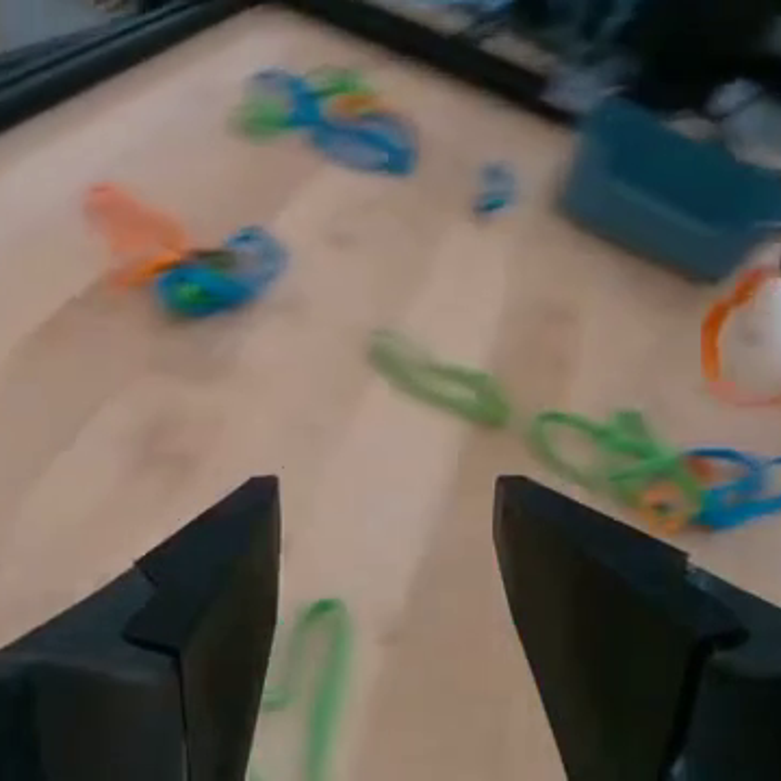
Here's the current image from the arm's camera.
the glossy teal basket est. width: 13 cm.
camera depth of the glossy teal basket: 54 cm.
